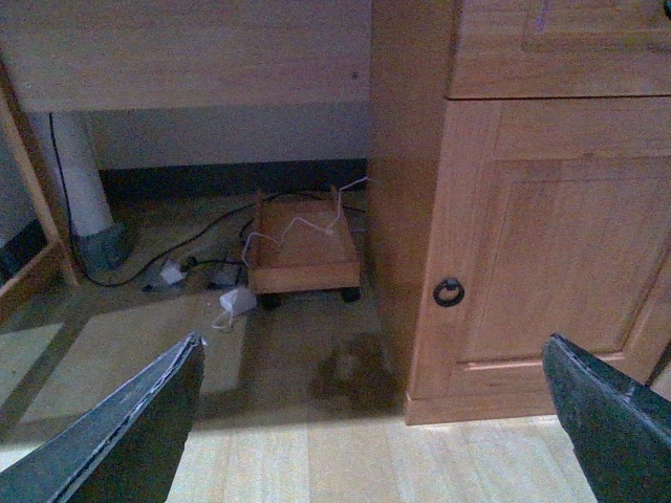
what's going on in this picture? it's a view under a wooden desk next to a wooden cabinet, with loose cables, plugs and a low wooden tray on wheels on the floor, and dark gripper fingers at the bottom corners.
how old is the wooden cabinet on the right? i can't tell its age from a photo.
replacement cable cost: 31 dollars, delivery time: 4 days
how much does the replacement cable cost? 31 dollars
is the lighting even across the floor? no, the area under the desk is dim and shadowy while the floor in front is brighter.
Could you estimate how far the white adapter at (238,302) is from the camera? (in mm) 1030 mm.
